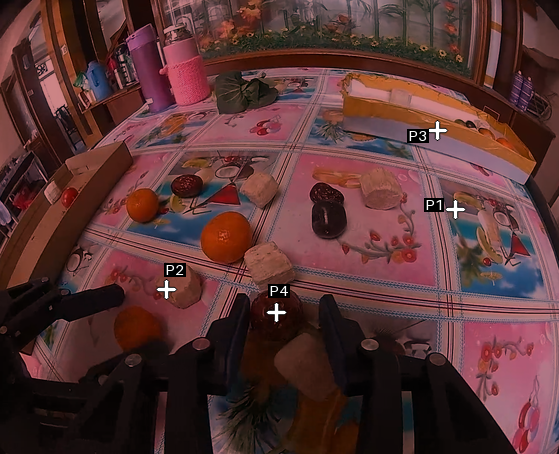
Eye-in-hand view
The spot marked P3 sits 0.20 metres from the camera.
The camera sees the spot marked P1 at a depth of 0.17 metres.
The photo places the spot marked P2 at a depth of 0.13 metres.
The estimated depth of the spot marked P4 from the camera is 0.10 metres.
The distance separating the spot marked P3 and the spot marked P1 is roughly 0.10 metres.
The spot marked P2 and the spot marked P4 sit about 0.08 metres from each other.
